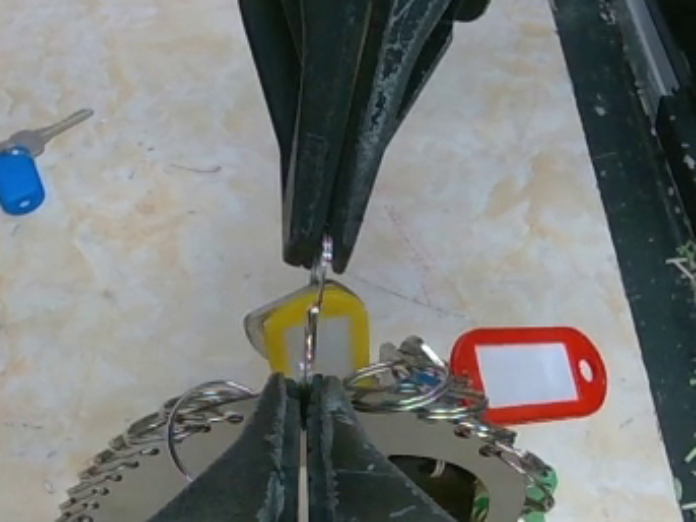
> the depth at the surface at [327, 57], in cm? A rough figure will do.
That's 14 centimetres.
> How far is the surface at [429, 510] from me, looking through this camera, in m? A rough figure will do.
Depth: 0.09 metres.
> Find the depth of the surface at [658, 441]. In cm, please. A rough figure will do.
28 centimetres.
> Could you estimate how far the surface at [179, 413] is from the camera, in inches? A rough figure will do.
6 inches, roughly.
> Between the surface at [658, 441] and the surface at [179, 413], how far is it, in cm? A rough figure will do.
Close to 19 centimetres.
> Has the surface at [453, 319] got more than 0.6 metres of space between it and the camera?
no
